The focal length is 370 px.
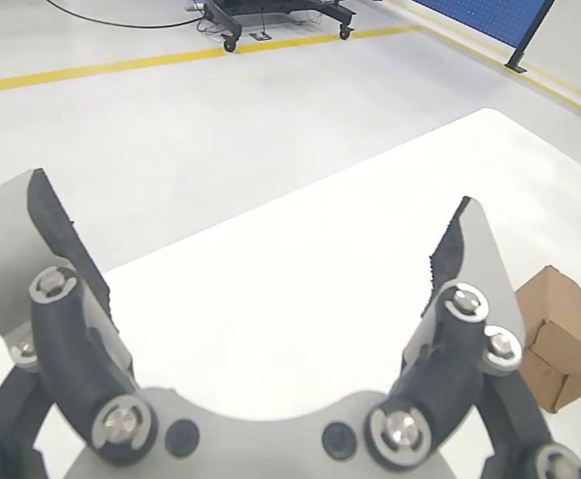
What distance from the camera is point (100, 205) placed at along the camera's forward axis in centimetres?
110.5

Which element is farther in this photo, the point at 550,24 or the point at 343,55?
the point at 550,24

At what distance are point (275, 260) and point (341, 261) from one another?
0.074m

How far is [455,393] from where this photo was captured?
0.076m

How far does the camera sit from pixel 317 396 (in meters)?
0.316

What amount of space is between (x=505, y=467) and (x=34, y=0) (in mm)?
2909

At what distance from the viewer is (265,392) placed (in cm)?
30.5

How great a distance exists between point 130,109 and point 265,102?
63.1 cm

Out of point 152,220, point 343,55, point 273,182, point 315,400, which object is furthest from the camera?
point 343,55

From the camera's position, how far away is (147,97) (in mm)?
1530

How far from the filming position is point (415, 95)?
6.958ft

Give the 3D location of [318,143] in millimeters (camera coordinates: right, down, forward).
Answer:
(126, -417, 1582)

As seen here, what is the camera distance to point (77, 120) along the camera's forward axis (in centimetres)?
132.3

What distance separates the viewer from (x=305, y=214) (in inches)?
17.34

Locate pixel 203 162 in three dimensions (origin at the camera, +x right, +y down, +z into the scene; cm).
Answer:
(-32.5, -28.8, 133.9)

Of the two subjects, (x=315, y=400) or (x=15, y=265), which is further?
(x=315, y=400)

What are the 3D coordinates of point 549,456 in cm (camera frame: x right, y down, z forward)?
(4.8, 4.1, 7.5)

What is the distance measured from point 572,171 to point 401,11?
3325 millimetres

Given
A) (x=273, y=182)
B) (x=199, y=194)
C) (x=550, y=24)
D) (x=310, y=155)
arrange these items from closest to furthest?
(x=199, y=194)
(x=273, y=182)
(x=310, y=155)
(x=550, y=24)

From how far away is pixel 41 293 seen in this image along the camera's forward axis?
7.2 cm

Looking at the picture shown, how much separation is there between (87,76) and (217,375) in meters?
1.733

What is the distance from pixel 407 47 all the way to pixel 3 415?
122.56 inches

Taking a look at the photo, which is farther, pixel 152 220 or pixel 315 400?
pixel 152 220
